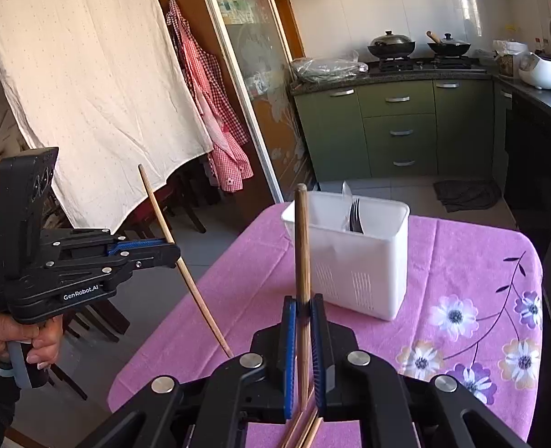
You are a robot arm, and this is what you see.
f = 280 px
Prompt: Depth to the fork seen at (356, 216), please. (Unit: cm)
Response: 32.2 centimeters

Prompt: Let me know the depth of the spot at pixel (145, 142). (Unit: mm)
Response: 1097 millimeters

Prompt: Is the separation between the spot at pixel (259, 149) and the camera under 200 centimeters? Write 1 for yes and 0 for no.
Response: 1

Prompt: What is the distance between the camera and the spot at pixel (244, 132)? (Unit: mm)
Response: 1301 millimeters

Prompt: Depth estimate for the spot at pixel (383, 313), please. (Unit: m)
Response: 0.336 meters

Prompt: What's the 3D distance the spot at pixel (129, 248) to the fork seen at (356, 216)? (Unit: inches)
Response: 9.6 inches

